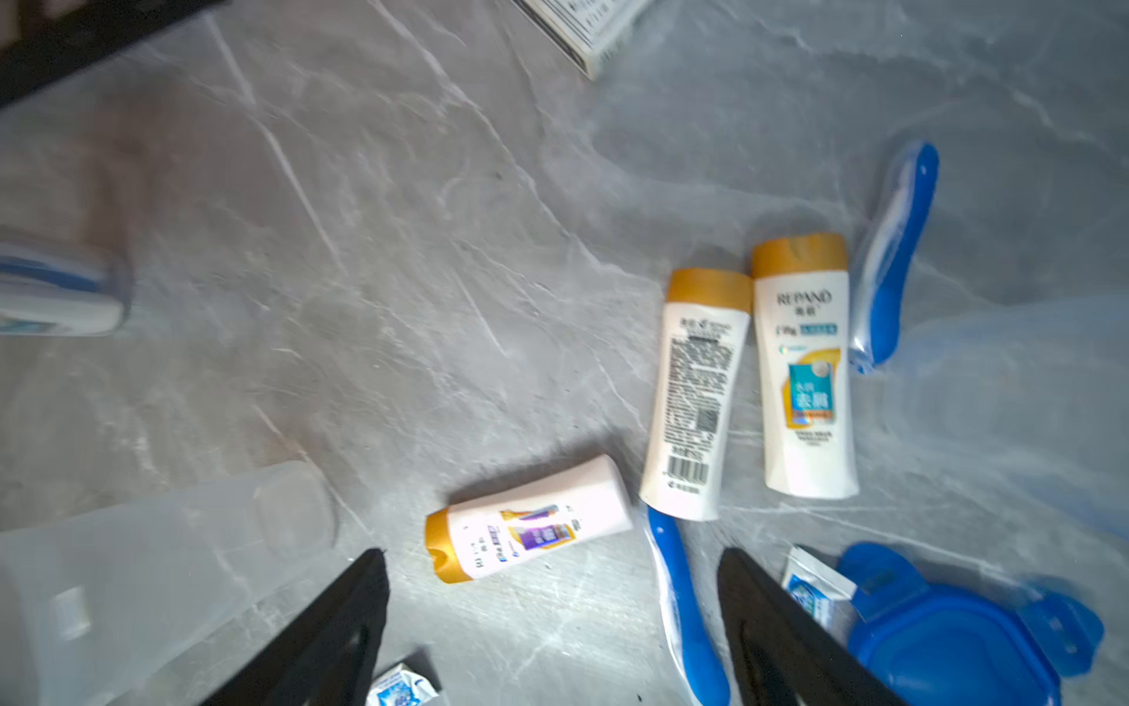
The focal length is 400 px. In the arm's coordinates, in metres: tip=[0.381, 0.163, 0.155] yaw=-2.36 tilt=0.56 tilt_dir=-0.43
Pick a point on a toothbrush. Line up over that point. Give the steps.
Toothbrush: pixel (680, 586)
Where the gripper would land: (603, 459)
Gap right in the picture ≈ 0.041 m
Gap up in the picture ≈ -0.063 m
Picture right, in the arm's axes = (cos(yaw), sin(yaw)) = (cos(-2.36), sin(-2.36)) = (-0.710, -0.704)
Picture up, in the arm's axes = (-sin(yaw), cos(yaw)) = (0.704, -0.710)
Move = gap right × picture right + gap up × picture up = 0.041 × (-0.710, -0.704) + (-0.063) × (0.704, -0.710) = (-0.073, 0.016) m
Goal = tip + move = (0.381, 0.163) + (-0.073, 0.016) = (0.308, 0.179) m
Length of the move = √((-0.073)² + 0.016²) = 0.075 m
Already lined up (within 0.02 m)? 0.075 ≥ 0.02, so no
